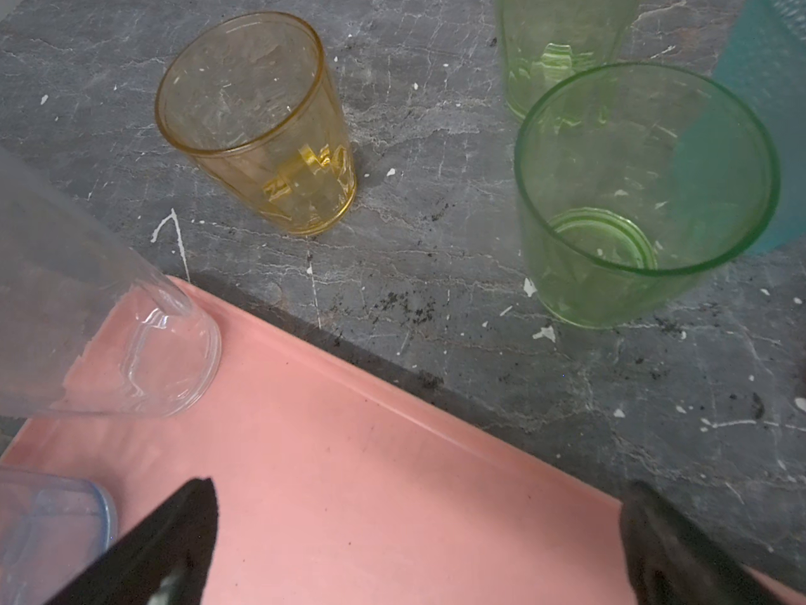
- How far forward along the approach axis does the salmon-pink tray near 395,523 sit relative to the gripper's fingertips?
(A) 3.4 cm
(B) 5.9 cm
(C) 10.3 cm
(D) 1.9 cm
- B
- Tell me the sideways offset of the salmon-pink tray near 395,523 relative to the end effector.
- 0.8 cm to the left.
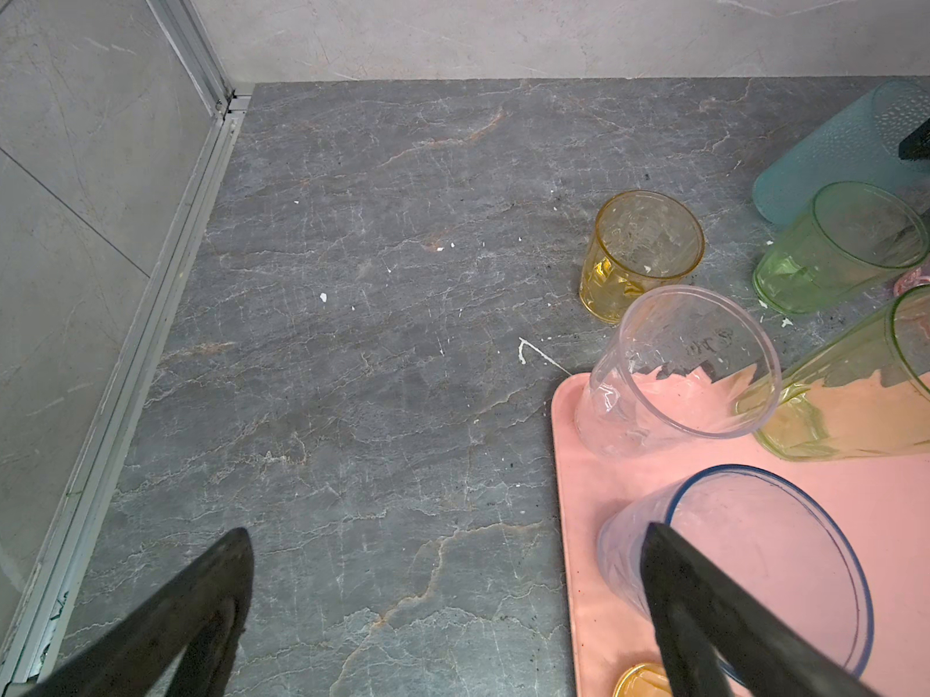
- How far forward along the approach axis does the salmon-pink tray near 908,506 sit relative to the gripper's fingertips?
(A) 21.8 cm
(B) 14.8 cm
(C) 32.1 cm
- B
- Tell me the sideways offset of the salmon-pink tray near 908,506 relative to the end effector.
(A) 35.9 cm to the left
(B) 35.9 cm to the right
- B
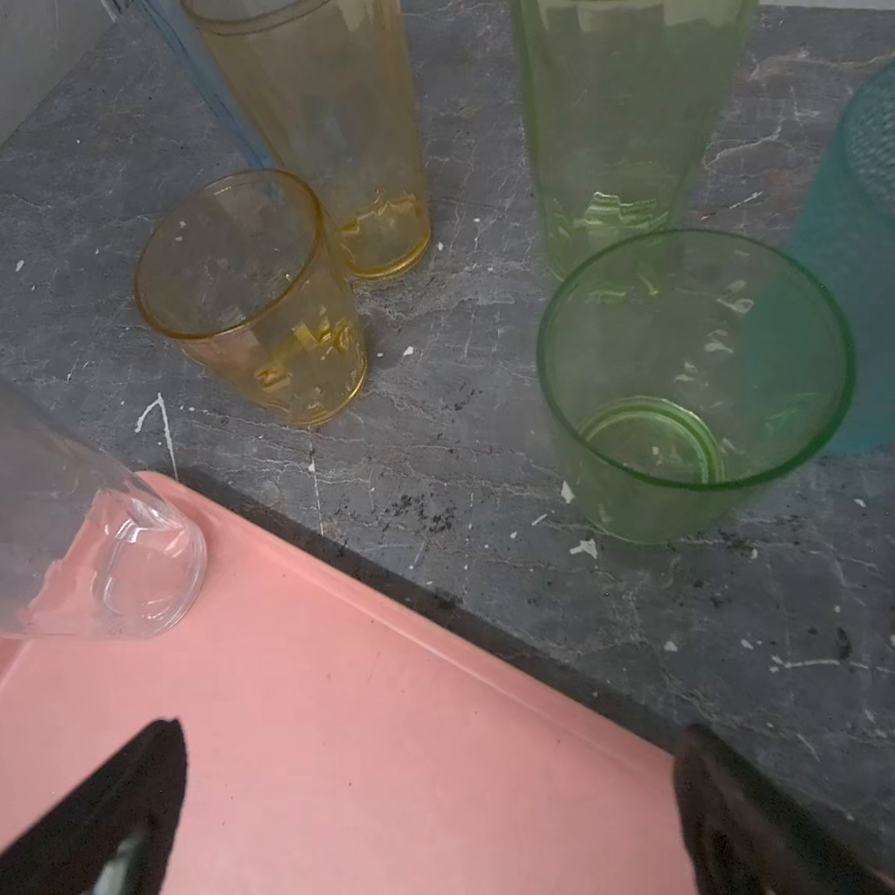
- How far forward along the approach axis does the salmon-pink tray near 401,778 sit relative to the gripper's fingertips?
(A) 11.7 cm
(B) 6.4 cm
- B
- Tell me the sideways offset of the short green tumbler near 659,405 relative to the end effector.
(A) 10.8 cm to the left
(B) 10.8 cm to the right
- B
